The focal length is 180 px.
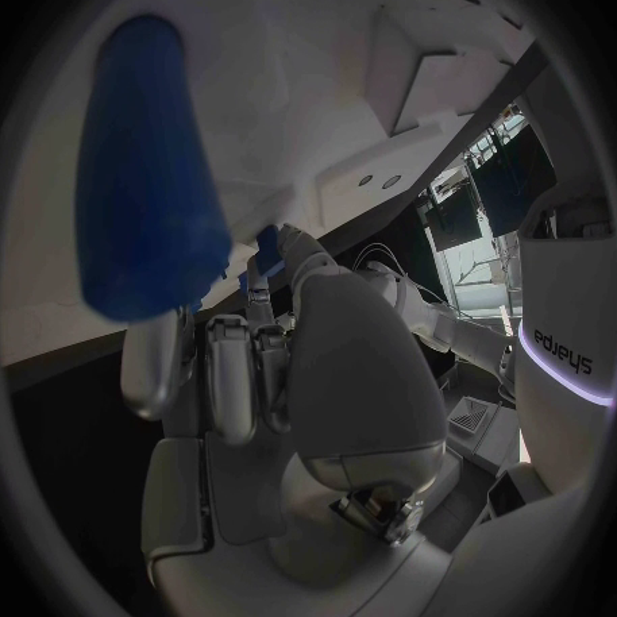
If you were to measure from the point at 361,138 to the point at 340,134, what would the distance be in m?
0.02

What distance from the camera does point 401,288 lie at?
1.339 ft

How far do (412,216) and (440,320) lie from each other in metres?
1.02

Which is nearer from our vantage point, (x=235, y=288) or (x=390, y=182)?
(x=390, y=182)

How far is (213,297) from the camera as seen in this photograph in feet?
0.84

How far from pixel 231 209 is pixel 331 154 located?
66mm

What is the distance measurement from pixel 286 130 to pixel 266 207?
0.182ft

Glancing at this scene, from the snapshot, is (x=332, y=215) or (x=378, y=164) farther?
(x=332, y=215)

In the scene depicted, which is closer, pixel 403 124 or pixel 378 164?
pixel 403 124

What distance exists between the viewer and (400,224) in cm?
113.8

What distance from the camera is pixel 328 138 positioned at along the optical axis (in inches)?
3.11

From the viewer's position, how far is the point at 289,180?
10.0 centimetres

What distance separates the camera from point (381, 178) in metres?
0.15

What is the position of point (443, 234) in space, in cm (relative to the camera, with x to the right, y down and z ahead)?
(114.0, -48.7, 123.5)

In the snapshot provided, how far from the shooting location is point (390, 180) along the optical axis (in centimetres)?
15.7

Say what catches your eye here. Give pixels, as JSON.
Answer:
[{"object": "bigger blue peg", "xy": [147, 169]}]

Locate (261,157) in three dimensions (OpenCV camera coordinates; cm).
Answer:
(-2.1, -5.6, 7.1)

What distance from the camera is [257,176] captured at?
0.268 ft
